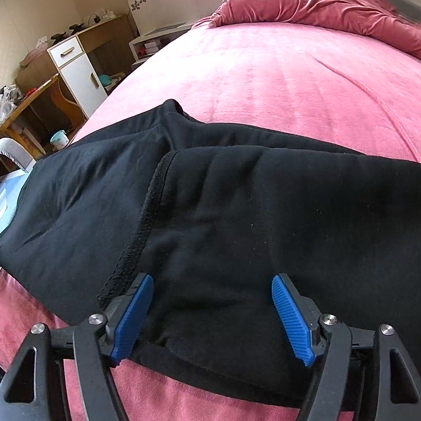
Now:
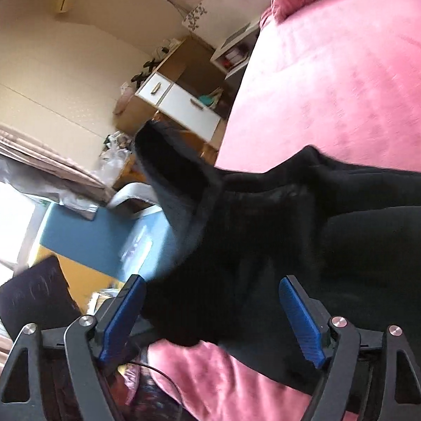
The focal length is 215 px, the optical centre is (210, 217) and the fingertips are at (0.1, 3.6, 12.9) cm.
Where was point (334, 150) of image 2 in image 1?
[200, 116]
